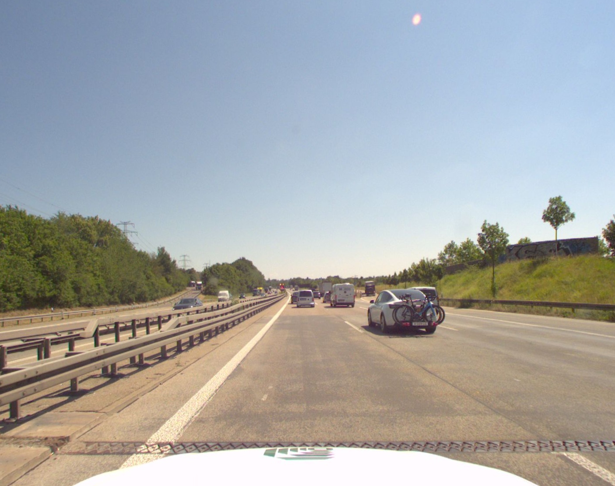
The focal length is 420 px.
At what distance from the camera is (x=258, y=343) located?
41.0 feet

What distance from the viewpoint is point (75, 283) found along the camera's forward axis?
58.5 metres

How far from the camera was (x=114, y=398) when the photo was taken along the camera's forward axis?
563 cm

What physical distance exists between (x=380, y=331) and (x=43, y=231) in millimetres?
52642

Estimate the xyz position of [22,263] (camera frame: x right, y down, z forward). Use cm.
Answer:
(-2979, 215, 4322)

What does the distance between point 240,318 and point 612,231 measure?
34909 mm

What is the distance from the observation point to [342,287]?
4001cm

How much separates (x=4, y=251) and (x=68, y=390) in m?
47.2

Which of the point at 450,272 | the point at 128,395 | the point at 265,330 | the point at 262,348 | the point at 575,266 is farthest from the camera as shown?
the point at 450,272

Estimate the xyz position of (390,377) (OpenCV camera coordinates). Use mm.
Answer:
(1410, 2302, 7178)

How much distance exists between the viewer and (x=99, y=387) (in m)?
6.30

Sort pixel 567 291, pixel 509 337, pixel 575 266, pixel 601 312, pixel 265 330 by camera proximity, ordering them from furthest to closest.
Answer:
1. pixel 575 266
2. pixel 567 291
3. pixel 601 312
4. pixel 265 330
5. pixel 509 337

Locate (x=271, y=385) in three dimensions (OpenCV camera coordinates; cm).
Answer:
(-60, 228, 668)

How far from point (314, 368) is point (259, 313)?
2230cm

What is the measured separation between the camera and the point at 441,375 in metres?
7.41

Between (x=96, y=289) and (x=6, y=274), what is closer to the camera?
(x=6, y=274)

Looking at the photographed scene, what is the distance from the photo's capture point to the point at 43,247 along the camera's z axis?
5089cm

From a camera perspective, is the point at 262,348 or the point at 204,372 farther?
the point at 262,348

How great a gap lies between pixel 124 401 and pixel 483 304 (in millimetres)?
32511

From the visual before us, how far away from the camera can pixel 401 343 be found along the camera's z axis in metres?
12.0

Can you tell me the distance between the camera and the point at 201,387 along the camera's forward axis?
21.6 ft

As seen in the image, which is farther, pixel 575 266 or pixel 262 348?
pixel 575 266

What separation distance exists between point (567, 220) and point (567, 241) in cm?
464
